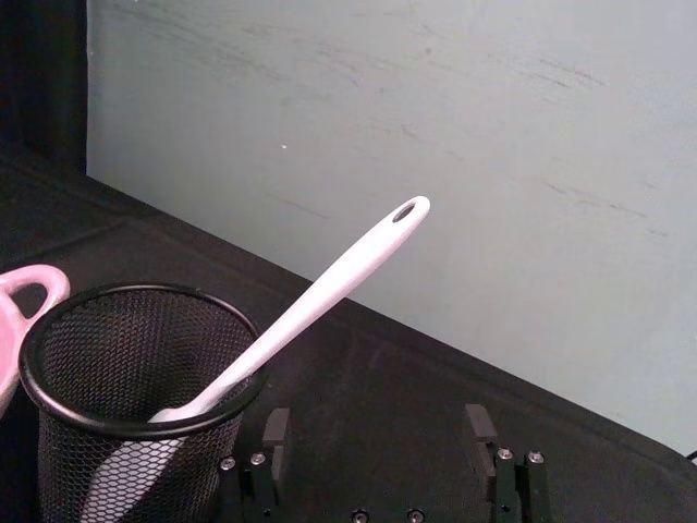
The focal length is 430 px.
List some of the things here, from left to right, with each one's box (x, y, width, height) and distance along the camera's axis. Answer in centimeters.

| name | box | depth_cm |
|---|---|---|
| black mesh cup | [20, 284, 246, 239] | 20.5 |
| white spatula | [82, 196, 348, 327] | 14.9 |

